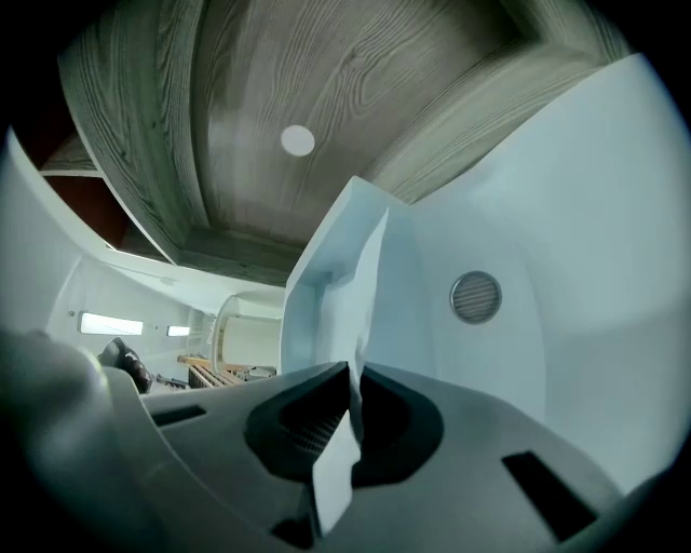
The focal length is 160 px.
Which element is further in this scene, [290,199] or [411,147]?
[290,199]

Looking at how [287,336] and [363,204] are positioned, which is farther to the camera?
[287,336]

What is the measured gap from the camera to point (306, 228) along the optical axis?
0.397 m

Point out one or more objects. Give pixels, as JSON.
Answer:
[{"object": "flat white rectangular box", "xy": [540, 270]}]

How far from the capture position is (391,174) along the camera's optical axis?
0.172 m

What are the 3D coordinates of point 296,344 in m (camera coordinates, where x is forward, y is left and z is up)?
(0.216, 0.072, -0.093)

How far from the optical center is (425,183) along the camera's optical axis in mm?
122

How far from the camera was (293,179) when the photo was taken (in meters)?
0.259

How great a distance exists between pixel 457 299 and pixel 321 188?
28.9 centimetres

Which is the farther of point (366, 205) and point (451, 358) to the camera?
point (366, 205)

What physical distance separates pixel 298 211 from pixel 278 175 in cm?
9.7

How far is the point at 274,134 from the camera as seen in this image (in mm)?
177

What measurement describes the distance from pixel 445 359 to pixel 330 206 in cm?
32.6

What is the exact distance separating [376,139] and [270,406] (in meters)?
0.288

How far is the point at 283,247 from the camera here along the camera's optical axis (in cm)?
46.8

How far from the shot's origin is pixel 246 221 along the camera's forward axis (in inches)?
14.40

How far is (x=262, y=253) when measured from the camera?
433mm

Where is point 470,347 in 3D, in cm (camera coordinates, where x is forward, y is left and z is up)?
(7.2, -6.7, -3.7)
